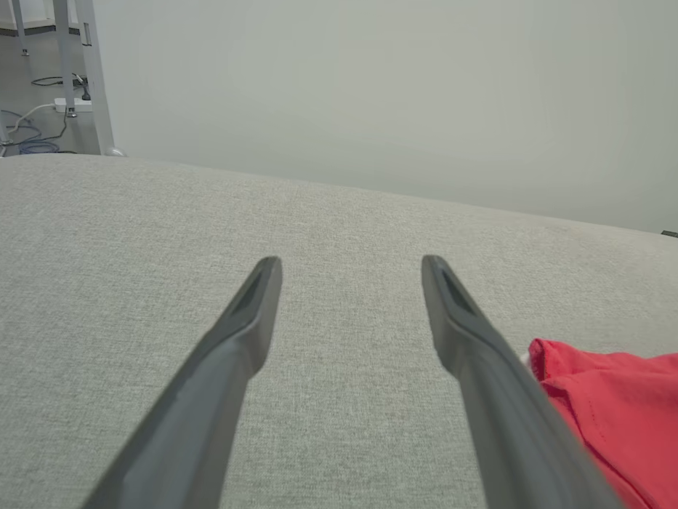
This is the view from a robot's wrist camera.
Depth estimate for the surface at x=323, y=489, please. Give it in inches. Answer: 6.9 inches
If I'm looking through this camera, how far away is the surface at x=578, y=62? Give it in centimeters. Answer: 55.0 centimeters
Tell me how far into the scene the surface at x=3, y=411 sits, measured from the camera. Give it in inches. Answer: 6.7 inches
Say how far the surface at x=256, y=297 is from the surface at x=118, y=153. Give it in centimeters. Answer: 74.4 centimeters
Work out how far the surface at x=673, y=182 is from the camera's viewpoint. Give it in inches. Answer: 26.5 inches
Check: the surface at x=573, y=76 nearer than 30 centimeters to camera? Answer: no
